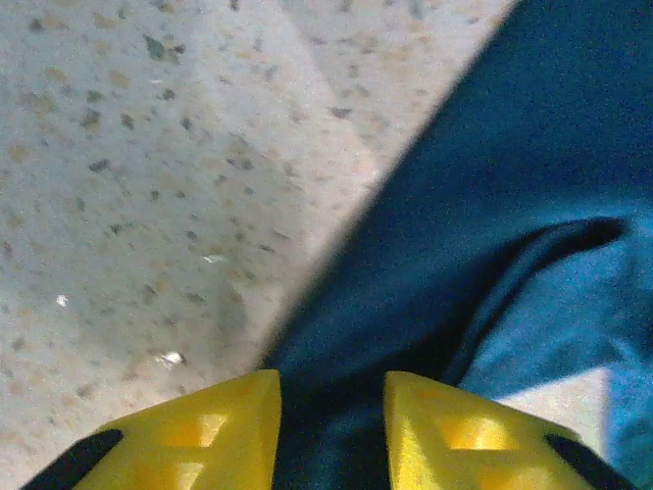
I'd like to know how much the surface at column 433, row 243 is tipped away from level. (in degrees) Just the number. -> 10
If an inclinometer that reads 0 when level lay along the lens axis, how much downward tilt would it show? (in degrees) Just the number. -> 52
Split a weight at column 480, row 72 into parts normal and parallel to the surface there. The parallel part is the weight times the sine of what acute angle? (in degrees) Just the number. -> 0
